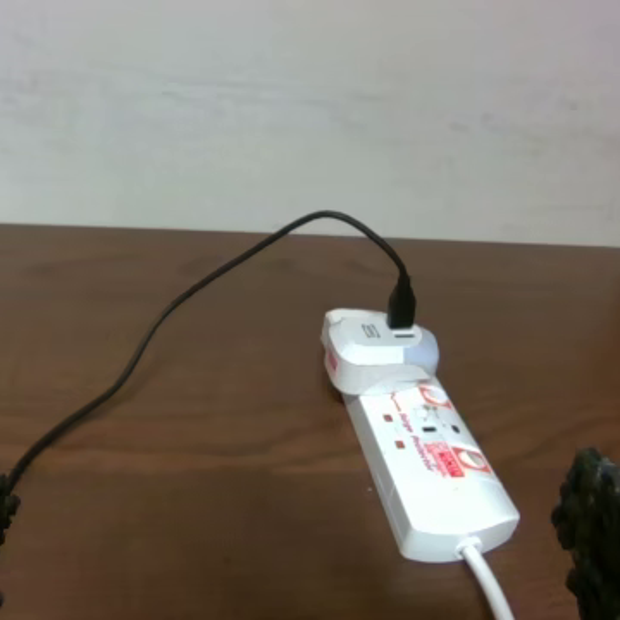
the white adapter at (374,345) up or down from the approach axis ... down
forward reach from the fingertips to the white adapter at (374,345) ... 0.234m
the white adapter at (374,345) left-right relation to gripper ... right
